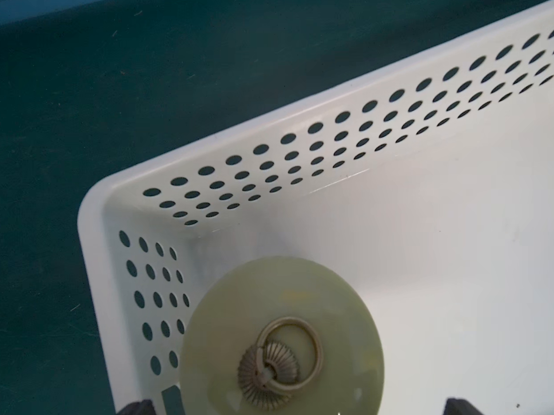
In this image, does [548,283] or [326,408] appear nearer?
[326,408]

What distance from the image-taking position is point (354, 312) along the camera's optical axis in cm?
10.5

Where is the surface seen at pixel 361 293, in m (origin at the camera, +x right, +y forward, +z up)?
(0.056, 0.187, -0.054)

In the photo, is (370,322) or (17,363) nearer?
(370,322)

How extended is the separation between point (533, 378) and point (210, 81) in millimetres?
297

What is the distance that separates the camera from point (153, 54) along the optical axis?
268mm

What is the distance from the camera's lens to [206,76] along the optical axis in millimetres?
255

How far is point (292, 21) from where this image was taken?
25.8cm

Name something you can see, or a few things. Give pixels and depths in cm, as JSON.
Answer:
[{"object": "basket", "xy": [342, 131], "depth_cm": 16.3}, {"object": "tea canister", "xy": [282, 362], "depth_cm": 9.8}]

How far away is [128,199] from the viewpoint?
0.498 feet

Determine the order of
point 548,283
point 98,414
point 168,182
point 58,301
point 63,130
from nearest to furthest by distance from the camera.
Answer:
point 168,182 < point 548,283 < point 98,414 < point 58,301 < point 63,130

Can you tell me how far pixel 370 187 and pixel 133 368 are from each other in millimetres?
166

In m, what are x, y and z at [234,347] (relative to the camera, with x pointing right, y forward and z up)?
(-0.015, 0.106, -0.048)

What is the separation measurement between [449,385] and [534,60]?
0.184 m

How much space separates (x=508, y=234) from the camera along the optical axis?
0.603 ft

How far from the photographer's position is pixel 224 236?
0.208 metres

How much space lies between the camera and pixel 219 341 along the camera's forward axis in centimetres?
10.9

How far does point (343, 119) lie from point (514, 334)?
162mm
